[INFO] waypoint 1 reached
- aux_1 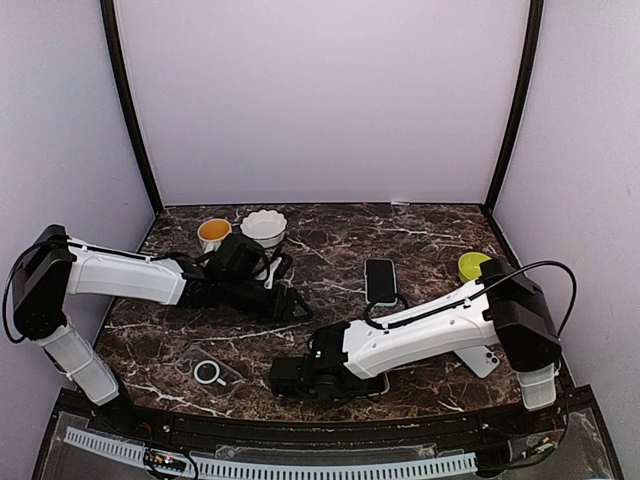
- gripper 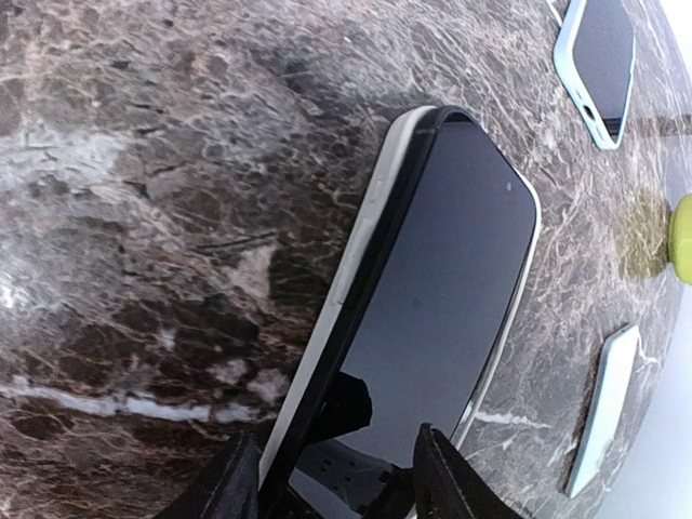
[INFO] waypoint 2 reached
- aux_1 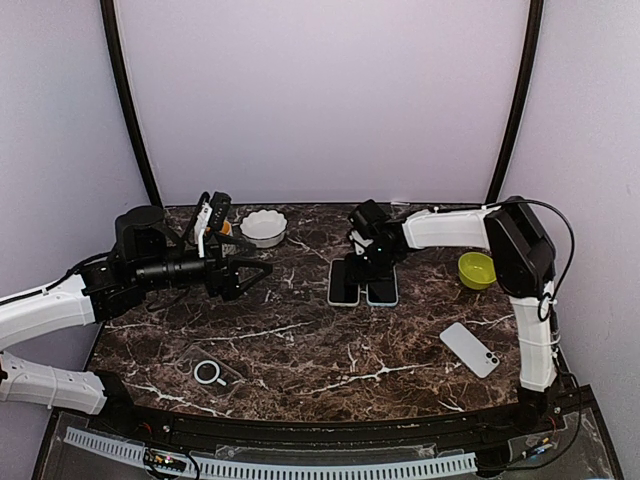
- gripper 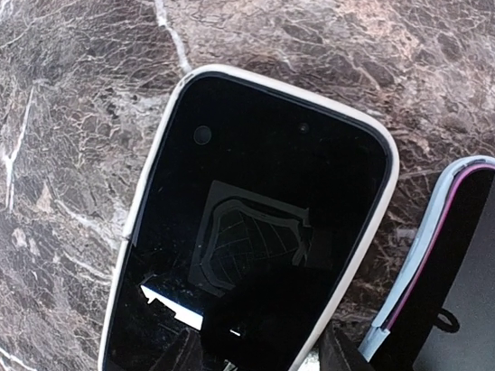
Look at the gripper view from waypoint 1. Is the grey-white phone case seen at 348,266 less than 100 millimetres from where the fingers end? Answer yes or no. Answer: yes
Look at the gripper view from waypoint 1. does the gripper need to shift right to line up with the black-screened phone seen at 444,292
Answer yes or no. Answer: yes
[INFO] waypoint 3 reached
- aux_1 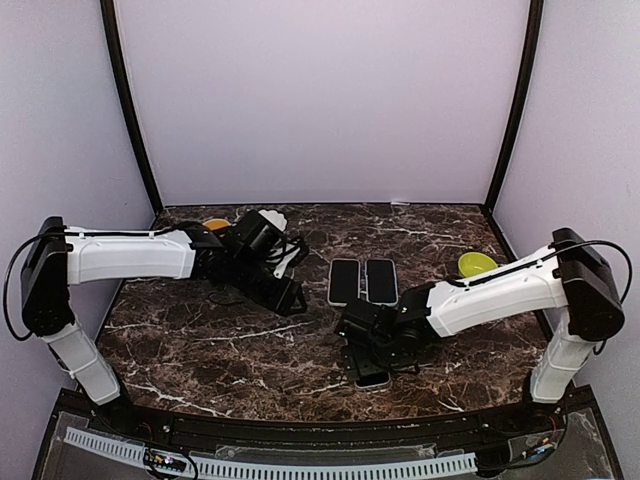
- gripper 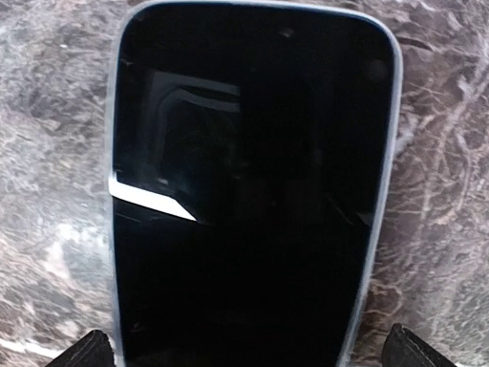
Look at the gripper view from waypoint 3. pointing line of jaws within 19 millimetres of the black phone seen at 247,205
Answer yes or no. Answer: no
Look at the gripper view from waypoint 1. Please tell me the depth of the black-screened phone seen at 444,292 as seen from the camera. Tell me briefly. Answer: The depth is 116 millimetres.
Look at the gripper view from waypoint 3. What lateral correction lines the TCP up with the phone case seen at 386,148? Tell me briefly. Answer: Looks like 41 millimetres to the right.
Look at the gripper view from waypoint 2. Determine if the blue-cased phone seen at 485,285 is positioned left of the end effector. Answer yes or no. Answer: no
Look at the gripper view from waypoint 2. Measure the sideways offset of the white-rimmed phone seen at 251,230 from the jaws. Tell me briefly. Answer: About 3 millimetres to the left.
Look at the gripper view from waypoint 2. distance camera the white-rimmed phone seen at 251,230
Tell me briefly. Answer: Maybe 96 millimetres.
